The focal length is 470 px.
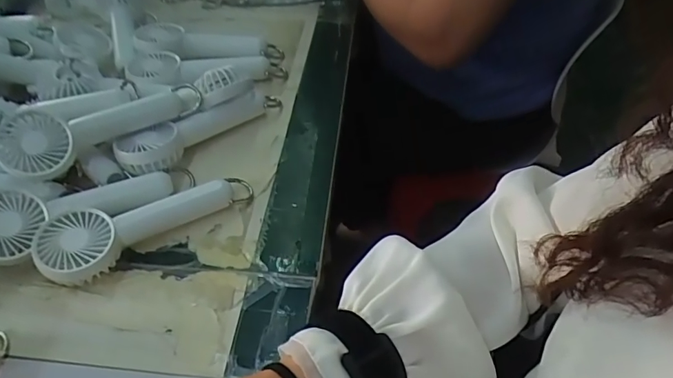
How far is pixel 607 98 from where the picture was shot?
147.5 centimetres

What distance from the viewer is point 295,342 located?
0.28m

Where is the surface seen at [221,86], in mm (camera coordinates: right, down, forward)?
(-107, -95, 438)

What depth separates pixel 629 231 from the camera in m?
0.20

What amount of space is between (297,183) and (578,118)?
1363 millimetres

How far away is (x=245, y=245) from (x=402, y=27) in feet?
1.01

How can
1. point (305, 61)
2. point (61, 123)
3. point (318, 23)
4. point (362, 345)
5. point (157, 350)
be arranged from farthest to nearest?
point (318, 23), point (305, 61), point (61, 123), point (157, 350), point (362, 345)

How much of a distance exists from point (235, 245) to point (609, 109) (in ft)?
4.92

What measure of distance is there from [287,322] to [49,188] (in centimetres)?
23.3

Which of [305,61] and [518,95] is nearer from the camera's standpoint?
[305,61]

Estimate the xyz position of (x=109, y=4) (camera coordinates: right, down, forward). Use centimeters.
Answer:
(-27.2, -22.1, 56.2)

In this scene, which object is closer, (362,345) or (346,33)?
(362,345)

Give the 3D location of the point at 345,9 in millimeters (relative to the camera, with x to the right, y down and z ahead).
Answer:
(11, -236, 617)

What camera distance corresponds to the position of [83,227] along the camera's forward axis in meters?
0.35

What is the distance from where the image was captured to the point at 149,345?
0.33 meters

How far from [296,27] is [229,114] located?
7.80 inches

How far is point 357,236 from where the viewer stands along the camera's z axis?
1.09m

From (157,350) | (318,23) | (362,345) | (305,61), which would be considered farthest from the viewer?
(318,23)

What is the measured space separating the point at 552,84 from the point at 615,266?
0.50 meters

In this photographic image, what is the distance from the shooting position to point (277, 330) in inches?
13.14

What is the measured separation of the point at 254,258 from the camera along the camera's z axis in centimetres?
37.0

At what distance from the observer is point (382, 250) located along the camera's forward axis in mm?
331

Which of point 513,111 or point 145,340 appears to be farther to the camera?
point 513,111
